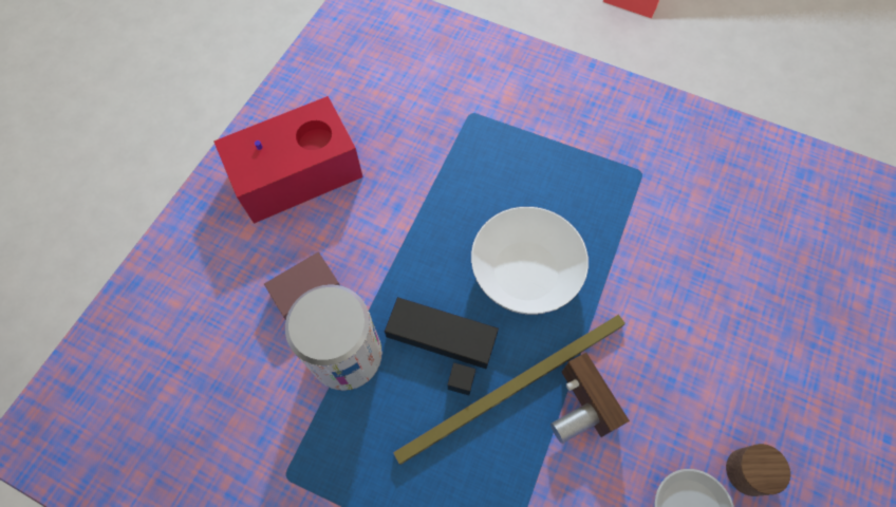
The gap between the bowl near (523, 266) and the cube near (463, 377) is 7 cm.
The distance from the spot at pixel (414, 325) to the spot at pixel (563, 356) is 15 cm.
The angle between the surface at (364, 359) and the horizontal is 90 deg.
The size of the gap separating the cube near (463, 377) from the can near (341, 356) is 7 cm.
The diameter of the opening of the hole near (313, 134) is 4 cm.
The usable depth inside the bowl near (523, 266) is 3 cm.
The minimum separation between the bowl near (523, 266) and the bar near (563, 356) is 4 cm.
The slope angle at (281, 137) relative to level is 0 deg.
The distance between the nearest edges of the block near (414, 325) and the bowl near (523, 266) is 2 cm.
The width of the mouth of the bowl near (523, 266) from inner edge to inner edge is 12 cm.
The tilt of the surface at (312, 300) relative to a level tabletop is 0 deg.
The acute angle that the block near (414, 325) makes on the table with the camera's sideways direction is 18 deg.
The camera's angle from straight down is 24 deg.
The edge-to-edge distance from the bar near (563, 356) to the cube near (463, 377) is 1 cm.
